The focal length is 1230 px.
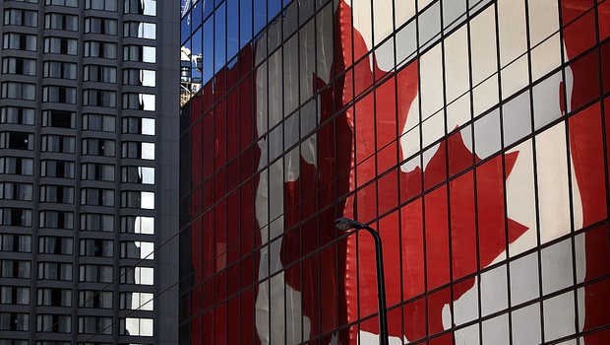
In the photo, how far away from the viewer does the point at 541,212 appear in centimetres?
3048

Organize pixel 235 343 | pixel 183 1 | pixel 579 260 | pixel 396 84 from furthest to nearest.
pixel 183 1 → pixel 235 343 → pixel 396 84 → pixel 579 260

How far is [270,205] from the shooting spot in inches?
1924

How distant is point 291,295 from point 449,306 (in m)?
12.4

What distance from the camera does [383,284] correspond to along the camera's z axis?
27.7m

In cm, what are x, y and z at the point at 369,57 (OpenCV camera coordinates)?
(215, -382, 4119)

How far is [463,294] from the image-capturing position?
111ft

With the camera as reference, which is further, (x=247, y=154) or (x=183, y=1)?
(x=183, y=1)

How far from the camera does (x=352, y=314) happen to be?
4088 cm

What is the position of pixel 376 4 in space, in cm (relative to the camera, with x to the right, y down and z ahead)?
(236, -554, 4081)

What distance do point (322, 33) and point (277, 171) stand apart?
6.26 meters

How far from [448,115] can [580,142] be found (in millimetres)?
6811

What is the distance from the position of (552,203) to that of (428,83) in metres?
7.84

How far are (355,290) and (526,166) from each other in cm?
1108

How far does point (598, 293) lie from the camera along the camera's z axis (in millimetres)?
28250

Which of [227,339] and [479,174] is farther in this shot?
[227,339]

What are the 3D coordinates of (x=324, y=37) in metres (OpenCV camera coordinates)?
(0.70, -4.89, 45.00)

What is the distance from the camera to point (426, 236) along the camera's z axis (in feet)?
119

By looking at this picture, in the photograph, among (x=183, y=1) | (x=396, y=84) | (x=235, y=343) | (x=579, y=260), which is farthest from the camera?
(x=183, y=1)

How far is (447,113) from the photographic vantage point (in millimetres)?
35719

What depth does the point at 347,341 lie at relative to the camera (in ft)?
135

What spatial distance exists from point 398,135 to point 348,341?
24.0ft

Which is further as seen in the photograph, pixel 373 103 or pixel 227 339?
pixel 227 339
